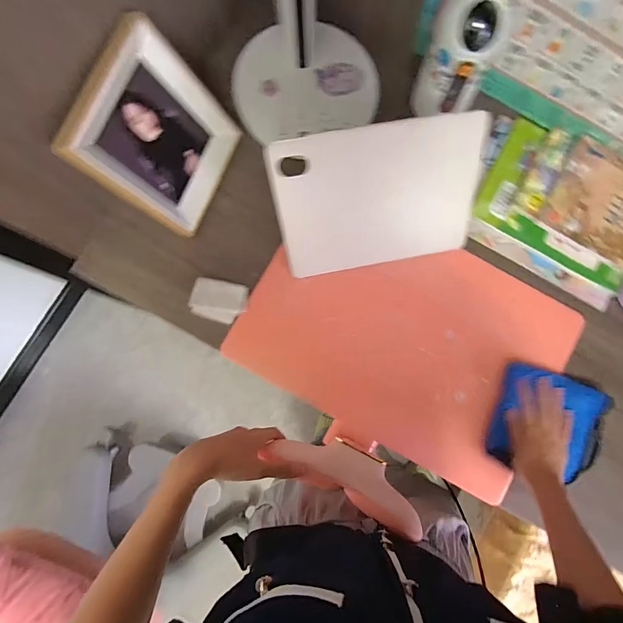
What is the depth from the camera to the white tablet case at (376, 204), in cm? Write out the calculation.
Edges: (266, 170), (489, 130)
Actual size across the line of sight ≈ 30.1 cm
Size in pixels = √((489 − 266)² + (170 − 130)²) = 227 px
Focal length ≈ 370 px
Distance = focal length × actual size ÷ size in pixels = 370 × 30.1 ÷ 227 = 49.1 cm
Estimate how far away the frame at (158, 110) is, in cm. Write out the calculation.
Edges: (85, 77), (227, 167)
Actual size across the line of sight ≈ 21.6 cm
Size in pixels = √((227 − 85)² + (167 − 77)²) = 168 px
Distance = focal length × actual size ÷ size in pixels = 370 × 21.6 ÷ 168 = 47.6 cm
